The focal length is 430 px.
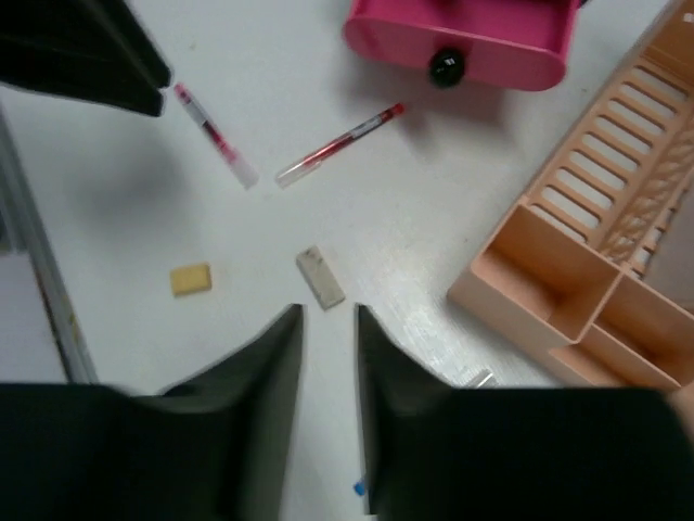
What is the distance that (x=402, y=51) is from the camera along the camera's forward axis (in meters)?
0.348

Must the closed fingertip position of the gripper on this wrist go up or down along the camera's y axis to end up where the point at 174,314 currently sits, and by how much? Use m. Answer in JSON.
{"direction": "down", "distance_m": 0.026}

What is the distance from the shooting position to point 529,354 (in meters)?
0.350

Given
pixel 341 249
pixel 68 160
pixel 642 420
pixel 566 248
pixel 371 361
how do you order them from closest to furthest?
1. pixel 642 420
2. pixel 371 361
3. pixel 566 248
4. pixel 341 249
5. pixel 68 160

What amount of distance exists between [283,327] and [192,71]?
423 millimetres

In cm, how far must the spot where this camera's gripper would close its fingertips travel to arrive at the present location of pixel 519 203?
20.5

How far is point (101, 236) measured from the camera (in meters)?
0.400

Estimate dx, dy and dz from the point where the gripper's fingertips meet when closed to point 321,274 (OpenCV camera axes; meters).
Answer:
(-0.016, -0.010, 0.223)

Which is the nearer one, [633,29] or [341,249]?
[341,249]

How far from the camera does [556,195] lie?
1.276 feet

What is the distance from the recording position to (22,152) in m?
0.430

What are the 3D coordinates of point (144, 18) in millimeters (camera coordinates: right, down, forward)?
(-226, -276, 469)

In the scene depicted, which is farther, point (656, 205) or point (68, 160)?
point (68, 160)

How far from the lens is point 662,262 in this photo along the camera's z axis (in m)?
0.351

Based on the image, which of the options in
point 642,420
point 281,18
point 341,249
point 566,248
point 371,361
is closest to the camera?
point 642,420

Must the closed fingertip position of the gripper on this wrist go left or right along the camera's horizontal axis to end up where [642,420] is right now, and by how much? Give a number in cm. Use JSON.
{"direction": "right", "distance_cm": 2.9}

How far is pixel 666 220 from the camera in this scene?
374 millimetres

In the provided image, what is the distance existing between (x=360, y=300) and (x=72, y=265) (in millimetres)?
272

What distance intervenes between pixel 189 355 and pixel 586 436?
1.228 ft

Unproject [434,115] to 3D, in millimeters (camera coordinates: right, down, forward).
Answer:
(86, -149, 419)

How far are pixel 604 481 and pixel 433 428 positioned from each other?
0.016 m

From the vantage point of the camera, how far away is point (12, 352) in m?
0.369

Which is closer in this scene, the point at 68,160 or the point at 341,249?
the point at 341,249

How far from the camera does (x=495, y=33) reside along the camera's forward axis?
356 millimetres

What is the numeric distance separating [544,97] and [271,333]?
41.8 cm

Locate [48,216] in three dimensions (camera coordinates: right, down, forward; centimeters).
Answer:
(-29.1, -4.9, 40.9)

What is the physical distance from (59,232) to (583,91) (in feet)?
1.746
